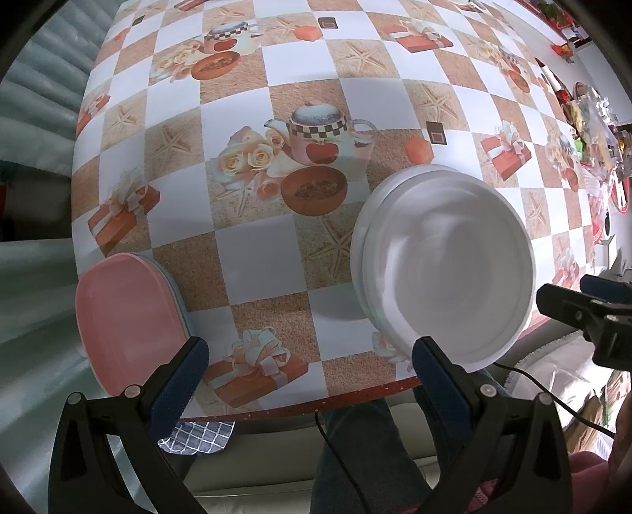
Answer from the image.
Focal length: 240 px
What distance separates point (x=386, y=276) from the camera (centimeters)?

14.0

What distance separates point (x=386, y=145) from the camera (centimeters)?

18.4

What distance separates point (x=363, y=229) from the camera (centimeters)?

14.4

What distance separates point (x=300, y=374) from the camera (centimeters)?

20.3

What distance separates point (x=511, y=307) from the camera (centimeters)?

12.7

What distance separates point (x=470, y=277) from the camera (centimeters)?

16.6

